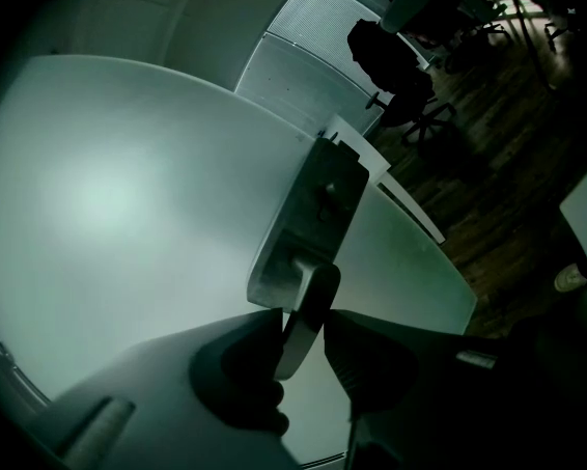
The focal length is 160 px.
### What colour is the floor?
Dark brown

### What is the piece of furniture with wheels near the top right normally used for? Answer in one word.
Sitting

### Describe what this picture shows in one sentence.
A dark gripper holds the raised part of a grey rectangular object over a smooth pale table, with an office chair on a wooden floor in the background.

### Who is nearer to the camera, pixel (297, 224) or the point seen at (323, 278)?
The point seen at (323, 278)

